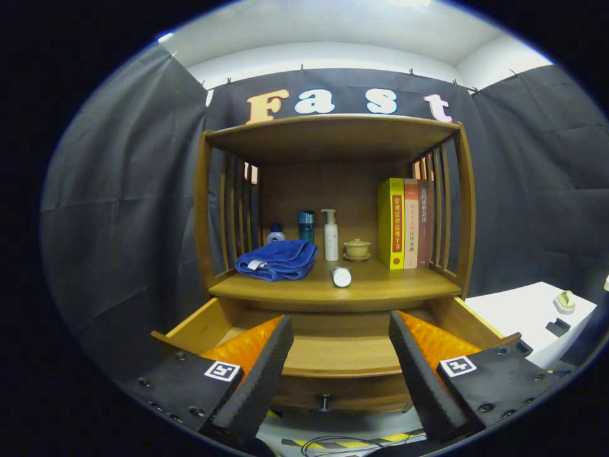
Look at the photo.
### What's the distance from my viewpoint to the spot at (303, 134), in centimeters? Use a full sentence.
Along the camera's viewing axis, the spot at (303, 134) is 43.9 centimetres out.

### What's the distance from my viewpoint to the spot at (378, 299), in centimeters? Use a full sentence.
Along the camera's viewing axis, the spot at (378, 299) is 35.1 centimetres out.

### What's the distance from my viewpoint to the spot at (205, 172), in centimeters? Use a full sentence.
Along the camera's viewing axis, the spot at (205, 172) is 41.4 centimetres out.

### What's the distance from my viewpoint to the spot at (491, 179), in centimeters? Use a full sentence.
Along the camera's viewing axis, the spot at (491, 179) is 87.1 centimetres out.

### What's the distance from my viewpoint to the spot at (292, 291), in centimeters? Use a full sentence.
Along the camera's viewing axis, the spot at (292, 291) is 41.4 centimetres out.

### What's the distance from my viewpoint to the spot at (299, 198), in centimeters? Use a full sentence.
Along the camera's viewing axis, the spot at (299, 198) is 71.2 centimetres out.

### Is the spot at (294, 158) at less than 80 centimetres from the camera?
yes

